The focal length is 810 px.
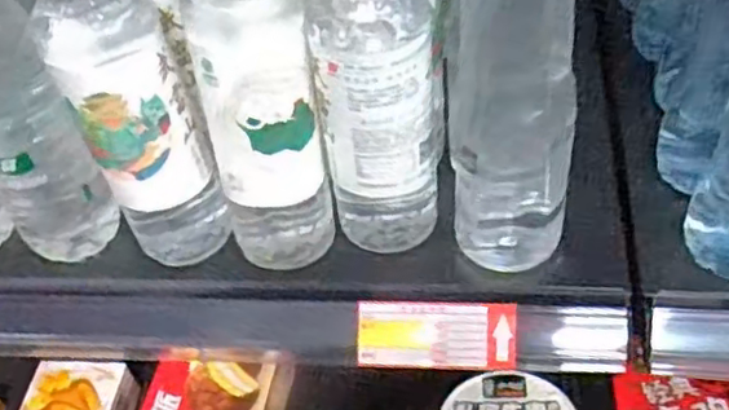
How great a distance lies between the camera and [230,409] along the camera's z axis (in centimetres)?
71.2

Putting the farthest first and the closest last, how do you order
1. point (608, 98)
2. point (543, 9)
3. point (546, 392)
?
point (546, 392), point (608, 98), point (543, 9)

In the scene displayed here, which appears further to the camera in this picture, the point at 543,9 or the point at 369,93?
the point at 369,93

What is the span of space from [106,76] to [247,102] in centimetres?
7.0

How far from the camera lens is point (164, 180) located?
0.46 m

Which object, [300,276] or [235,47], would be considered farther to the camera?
[300,276]

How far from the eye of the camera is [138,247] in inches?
20.28

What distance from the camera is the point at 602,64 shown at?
1.472 feet

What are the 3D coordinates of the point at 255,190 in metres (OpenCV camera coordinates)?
(-0.060, -0.007, 0.447)

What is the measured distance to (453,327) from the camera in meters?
0.47

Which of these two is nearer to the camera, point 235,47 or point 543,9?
point 543,9

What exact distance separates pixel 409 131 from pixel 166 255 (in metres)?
0.19

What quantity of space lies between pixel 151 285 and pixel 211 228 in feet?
0.21

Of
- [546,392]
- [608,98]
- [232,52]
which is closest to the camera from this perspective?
[232,52]

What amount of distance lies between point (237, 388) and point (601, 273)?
14.86 inches

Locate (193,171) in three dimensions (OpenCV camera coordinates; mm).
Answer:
(-97, -19, 462)

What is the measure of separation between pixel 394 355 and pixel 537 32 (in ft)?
0.66

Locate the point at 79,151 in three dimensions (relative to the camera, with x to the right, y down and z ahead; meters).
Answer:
(-0.162, -0.030, 0.466)

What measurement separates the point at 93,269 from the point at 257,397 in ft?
0.81

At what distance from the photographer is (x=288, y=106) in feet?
1.37

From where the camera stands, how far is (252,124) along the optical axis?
42.0 cm

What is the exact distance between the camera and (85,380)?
2.504 ft

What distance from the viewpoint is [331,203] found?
0.49 m
